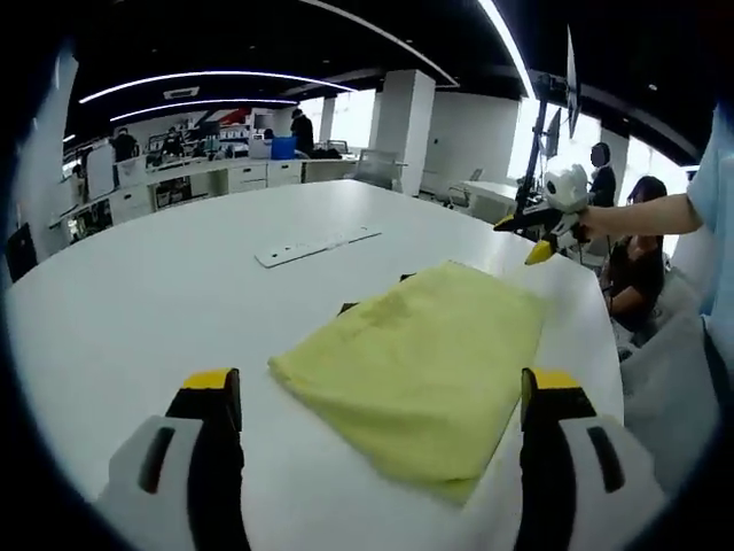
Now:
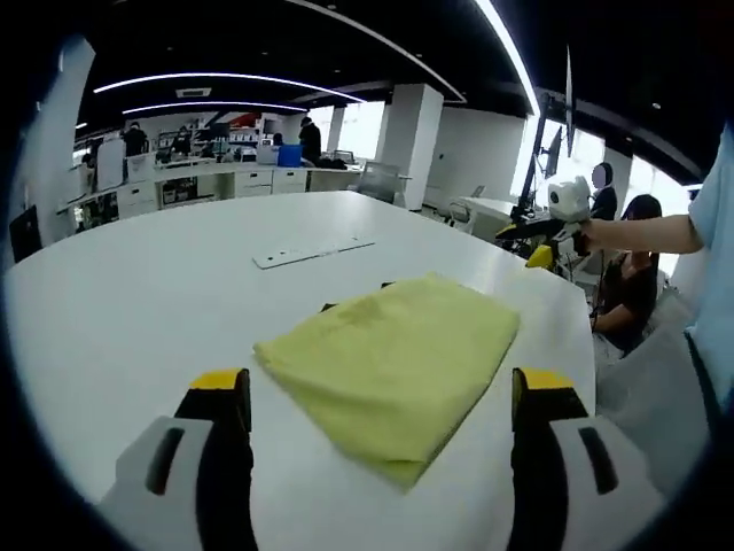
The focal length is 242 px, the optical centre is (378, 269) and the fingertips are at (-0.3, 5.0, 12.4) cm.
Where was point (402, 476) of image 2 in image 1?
[458, 497]
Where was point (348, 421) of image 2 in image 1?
[388, 442]
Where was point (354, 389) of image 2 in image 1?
[391, 403]
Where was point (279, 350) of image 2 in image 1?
[299, 365]
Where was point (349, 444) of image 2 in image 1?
[393, 468]
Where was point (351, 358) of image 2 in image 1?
[382, 366]
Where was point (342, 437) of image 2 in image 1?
[386, 461]
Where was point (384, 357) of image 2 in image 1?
[417, 361]
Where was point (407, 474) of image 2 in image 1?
[462, 494]
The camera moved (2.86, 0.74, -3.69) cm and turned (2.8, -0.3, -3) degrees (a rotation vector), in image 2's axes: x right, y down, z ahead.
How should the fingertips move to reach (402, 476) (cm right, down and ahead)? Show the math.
Match in image 1: (458, 497)
Lens distortion: too large to triangulate
Estimated depth ≈ 14.3 cm
Right of the camera ≈ 2.0 cm
Down from the camera ≈ 16.9 cm
Offset = (right, down, depth) - fingertips = (2.0, 16.9, 14.3) - (-0.3, 5.0, 12.4) = (2.3, 11.9, 1.9) cm
Is that point where the fingertips would close? no
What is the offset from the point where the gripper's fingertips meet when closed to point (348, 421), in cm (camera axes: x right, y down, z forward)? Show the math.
Match in image 1: (388, 442)
Lens distortion: too large to triangulate
Estimated depth ≈ 18.4 cm
Right of the camera ≈ -2.7 cm
Down from the camera ≈ 13.6 cm
Offset = (right, down, depth) - fingertips = (-2.7, 13.6, 18.4) - (-0.3, 5.0, 12.4) = (-2.4, 8.6, 6.0) cm
Is that point where the fingertips would close? no
